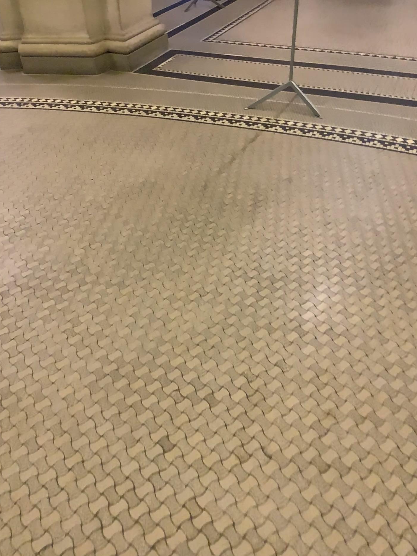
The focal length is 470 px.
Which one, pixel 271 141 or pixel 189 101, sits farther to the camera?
pixel 189 101

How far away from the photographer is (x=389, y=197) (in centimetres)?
240

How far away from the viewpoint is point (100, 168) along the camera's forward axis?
8.87 feet

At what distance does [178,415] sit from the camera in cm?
146

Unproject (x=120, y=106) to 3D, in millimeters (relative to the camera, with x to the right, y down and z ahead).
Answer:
(-647, -1263, 3451)

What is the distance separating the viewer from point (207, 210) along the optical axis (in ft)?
7.68

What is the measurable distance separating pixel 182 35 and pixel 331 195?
134 inches

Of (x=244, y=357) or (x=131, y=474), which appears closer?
(x=131, y=474)

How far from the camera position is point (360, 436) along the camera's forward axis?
4.55 ft

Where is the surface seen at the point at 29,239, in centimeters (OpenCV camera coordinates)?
(-84, -18, 220)

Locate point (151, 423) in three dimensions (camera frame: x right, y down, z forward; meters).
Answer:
(-0.17, 0.44, 1.44)

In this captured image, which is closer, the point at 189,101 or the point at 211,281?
the point at 211,281

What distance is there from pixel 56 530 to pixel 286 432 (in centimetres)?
68

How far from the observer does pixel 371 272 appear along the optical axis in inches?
76.6

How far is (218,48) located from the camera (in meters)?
4.49

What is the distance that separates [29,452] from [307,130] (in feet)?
8.19

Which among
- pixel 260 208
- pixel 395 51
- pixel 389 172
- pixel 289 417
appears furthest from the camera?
pixel 395 51

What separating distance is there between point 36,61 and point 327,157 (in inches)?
110

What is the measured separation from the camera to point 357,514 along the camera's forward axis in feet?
4.02

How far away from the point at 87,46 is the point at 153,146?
1.62 metres

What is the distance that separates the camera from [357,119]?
125 inches

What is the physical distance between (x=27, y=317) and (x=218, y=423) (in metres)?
0.86

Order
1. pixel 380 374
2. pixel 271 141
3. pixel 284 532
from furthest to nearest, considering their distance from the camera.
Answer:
pixel 271 141
pixel 380 374
pixel 284 532
